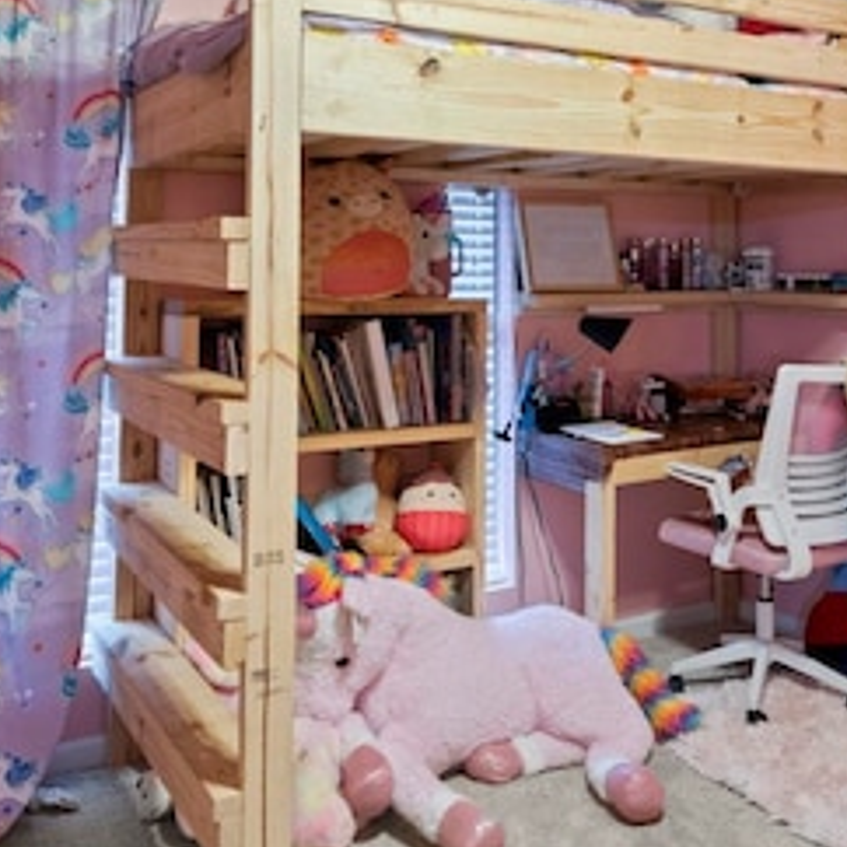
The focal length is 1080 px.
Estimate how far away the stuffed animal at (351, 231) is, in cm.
280.3
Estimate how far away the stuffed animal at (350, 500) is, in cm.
295.1
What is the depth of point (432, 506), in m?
2.979
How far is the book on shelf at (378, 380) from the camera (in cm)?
291.6
